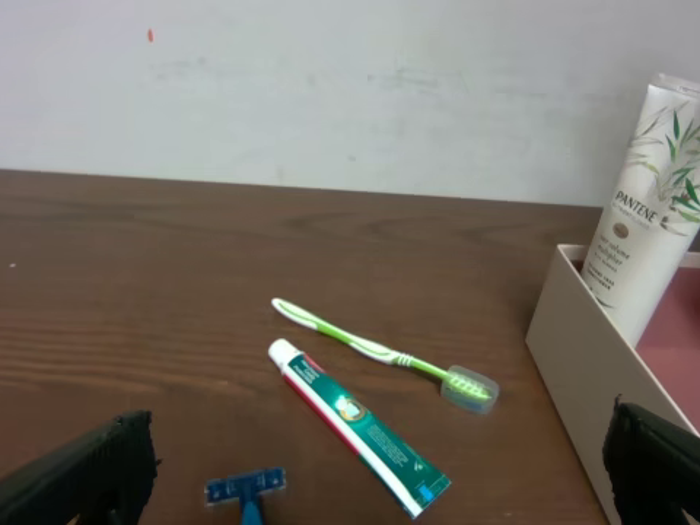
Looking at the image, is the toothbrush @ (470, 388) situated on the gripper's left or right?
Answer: right
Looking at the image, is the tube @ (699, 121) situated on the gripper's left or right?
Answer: right
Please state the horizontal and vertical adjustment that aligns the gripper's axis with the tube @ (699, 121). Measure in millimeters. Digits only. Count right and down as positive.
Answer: [171, -31]
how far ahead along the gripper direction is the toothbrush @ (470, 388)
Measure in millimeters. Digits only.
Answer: 177
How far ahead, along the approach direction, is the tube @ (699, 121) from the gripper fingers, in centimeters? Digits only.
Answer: 18.0
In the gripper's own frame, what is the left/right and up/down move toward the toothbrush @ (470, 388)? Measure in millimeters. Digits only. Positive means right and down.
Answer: [68, 143]
